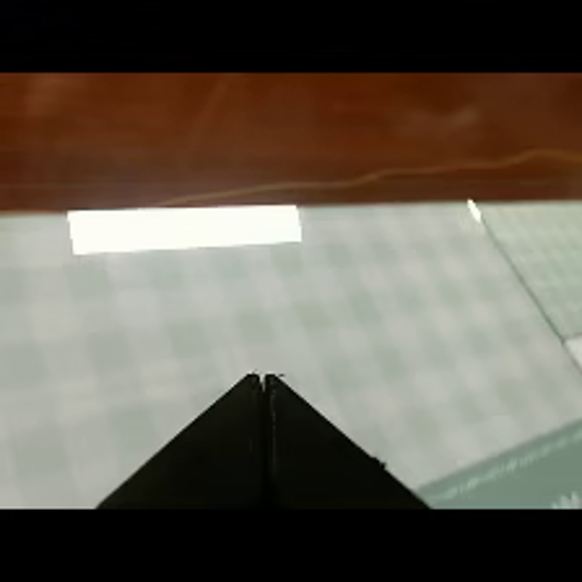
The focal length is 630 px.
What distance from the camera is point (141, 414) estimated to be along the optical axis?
0.529 m

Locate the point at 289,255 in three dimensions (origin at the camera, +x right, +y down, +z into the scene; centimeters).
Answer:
(2.1, -5.1, 70.2)

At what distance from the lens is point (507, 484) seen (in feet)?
2.217

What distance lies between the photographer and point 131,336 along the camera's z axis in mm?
562

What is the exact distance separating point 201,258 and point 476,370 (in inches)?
14.10

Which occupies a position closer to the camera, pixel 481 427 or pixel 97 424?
pixel 97 424

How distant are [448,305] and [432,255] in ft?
0.247

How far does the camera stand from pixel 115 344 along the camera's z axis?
1.808ft

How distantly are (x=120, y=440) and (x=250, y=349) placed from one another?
0.161 m

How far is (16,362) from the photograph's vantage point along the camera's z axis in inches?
19.78

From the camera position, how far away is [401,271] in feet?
2.550

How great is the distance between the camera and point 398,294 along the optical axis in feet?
2.471

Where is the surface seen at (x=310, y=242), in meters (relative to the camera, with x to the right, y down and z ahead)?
(0.046, -0.068, 0.729)

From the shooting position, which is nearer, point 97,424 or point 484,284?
point 97,424

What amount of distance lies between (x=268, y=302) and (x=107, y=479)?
0.818 ft

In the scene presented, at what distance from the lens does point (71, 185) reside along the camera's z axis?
24.24 inches

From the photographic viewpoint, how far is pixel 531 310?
0.862m

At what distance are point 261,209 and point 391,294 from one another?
0.185 meters

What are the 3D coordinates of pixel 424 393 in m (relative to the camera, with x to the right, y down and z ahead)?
(0.170, 0.102, 0.690)

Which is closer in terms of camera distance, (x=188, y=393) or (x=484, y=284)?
(x=188, y=393)

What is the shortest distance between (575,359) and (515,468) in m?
0.237
